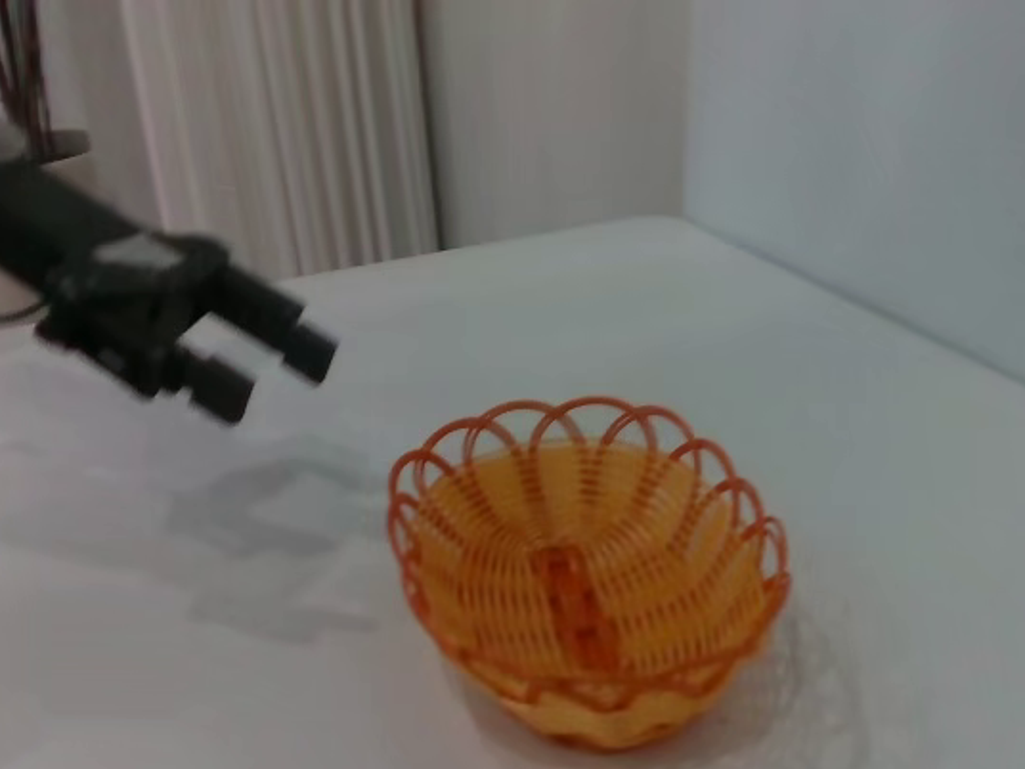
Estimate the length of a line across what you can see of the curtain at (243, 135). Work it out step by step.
True size ≈ 39.1 cm
Opposite edges: (145, 144), (424, 119)
Size in pixels = √((424 - 145)² + (144 - 119)²) = 280 px
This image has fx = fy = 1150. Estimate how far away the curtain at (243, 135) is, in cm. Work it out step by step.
Distance = focal length · true size / size in pixels = 1150 · 39.1 / 280 = 160.6 cm
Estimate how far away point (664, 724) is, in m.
0.33
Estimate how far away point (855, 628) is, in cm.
39.5
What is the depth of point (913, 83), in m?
0.59
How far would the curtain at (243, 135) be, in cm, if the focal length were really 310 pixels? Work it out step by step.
Distance = focal length · true size / size in pixels = 310 · 39.1 / 280 = 43.3 cm
